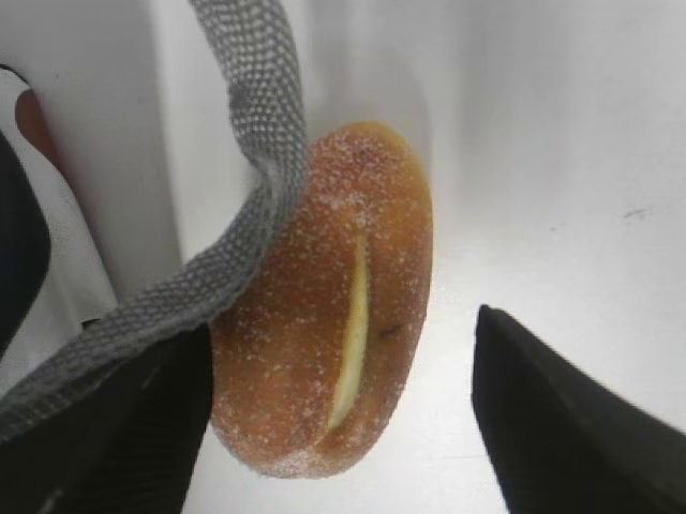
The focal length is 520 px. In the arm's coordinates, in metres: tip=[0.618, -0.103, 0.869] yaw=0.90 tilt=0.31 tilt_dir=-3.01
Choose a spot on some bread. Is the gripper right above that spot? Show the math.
Bread: at (333, 322)
Where the gripper would land: (347, 333)
Offset right in the image ≈ -0.003 m
Offset up in the image ≈ 0.003 m
Image right, in the arm's axes = (cos(yaw), sin(yaw)) = (cos(0.90), sin(0.90)) = (0.622, 0.783)
Image up, in the arm's axes = (-sin(yaw), cos(yaw)) = (-0.783, 0.622)
Move = offset right * image right + offset up * image up = -0.003 * (0.622, 0.783) + 0.003 * (-0.783, 0.622) = (-0.004, 0.000) m
Goal = tip + move = (0.618, -0.103) + (-0.004, 0.000) = (0.614, -0.103) m
Length of the move = sqrt((-0.004)^2 + 0.000^2) = 0.004 m
Lined up (within 0.02 m)? 0.004 < 0.02, so yes
